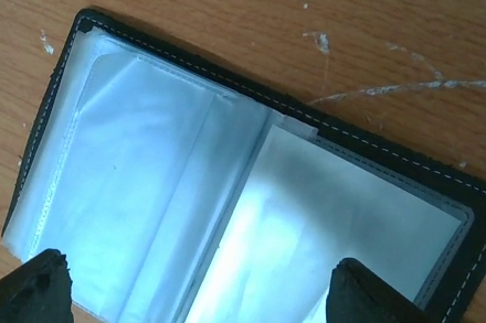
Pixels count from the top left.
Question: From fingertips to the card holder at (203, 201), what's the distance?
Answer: roughly 0.05 m

